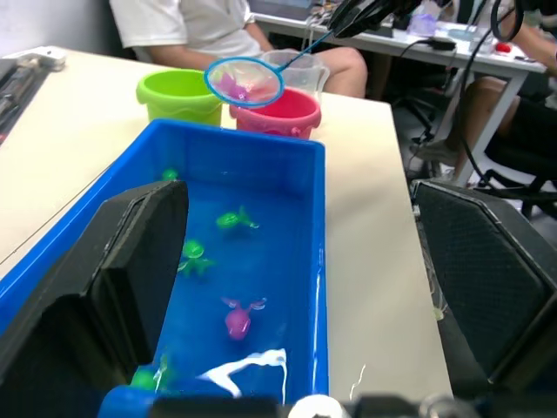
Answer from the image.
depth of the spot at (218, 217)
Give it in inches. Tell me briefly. The range from the camera to the spot at (218, 217) is 13.5in.
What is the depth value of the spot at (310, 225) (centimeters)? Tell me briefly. From where the picture was taken, the spot at (310, 225) is about 26.7cm away.
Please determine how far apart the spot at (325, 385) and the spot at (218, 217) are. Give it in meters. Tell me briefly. A string stretched from the spot at (325, 385) to the spot at (218, 217) would measure 0.210m.
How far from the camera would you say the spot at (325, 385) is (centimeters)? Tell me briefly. In this image, the depth of the spot at (325, 385) is roughly 16.5cm.
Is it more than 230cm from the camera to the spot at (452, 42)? no
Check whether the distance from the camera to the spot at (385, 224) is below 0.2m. no
